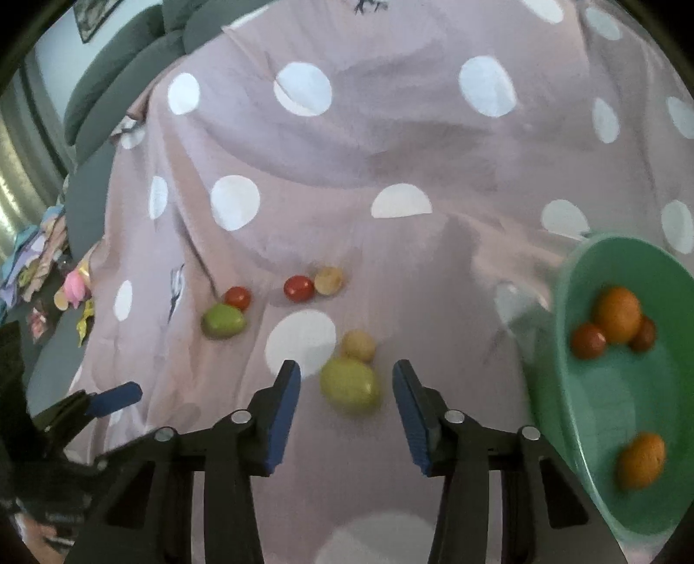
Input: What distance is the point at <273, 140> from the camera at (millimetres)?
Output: 264 mm
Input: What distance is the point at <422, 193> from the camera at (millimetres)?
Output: 281 mm
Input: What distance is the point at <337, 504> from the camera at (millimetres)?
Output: 127 mm
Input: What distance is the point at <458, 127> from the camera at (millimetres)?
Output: 224 mm
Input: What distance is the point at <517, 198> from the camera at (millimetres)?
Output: 252 mm
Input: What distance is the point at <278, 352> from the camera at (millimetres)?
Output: 230 mm
